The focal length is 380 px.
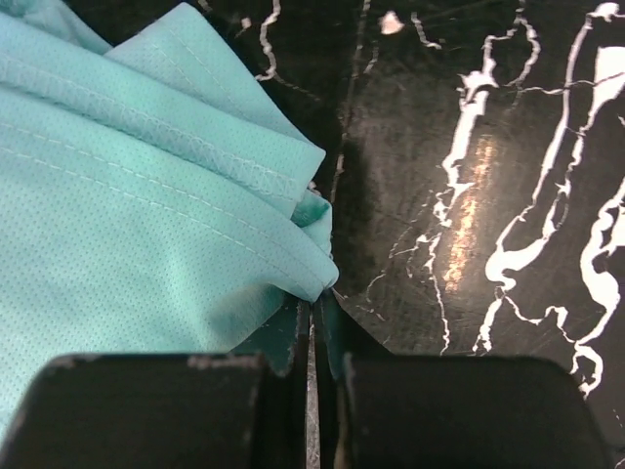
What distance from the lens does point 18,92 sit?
100 mm

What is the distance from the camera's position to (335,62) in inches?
4.96

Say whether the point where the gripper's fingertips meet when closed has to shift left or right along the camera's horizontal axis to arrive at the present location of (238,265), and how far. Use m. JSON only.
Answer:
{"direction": "left", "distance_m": 0.021}

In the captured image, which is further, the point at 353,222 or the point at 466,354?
the point at 466,354

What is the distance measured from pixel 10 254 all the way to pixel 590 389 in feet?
0.792

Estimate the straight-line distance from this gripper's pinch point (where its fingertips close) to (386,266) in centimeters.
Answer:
3.1

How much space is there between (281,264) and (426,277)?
0.070 m

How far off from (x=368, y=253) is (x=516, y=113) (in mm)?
73

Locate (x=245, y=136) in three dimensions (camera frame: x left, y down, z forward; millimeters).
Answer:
(20, -29, 108)

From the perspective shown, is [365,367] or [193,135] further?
[193,135]

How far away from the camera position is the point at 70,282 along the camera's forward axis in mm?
112

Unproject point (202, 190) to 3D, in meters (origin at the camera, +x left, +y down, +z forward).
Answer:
(0.032, -0.014, 0.108)

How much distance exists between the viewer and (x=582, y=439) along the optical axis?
1.16 inches

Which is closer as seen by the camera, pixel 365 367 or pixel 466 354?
pixel 365 367

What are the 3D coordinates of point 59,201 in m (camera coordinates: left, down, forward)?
(0.075, -0.011, 0.110)

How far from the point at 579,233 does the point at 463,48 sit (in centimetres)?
8.7

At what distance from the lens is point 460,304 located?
0.161 meters

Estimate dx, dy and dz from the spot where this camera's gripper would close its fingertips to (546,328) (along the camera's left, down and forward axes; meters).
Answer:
(-0.104, 0.020, 0.018)

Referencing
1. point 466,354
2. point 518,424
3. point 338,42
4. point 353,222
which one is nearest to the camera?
point 518,424

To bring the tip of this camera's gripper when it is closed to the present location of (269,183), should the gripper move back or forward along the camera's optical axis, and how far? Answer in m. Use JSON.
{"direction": "back", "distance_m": 0.039}

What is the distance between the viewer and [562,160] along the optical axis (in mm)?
142

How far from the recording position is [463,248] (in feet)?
0.498

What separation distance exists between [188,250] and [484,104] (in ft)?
0.364

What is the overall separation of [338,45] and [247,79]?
33 mm

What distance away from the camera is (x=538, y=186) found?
0.474ft

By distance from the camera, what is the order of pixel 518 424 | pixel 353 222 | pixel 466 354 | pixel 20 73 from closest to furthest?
pixel 518 424 → pixel 20 73 → pixel 353 222 → pixel 466 354

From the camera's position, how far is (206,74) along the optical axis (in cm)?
10.7
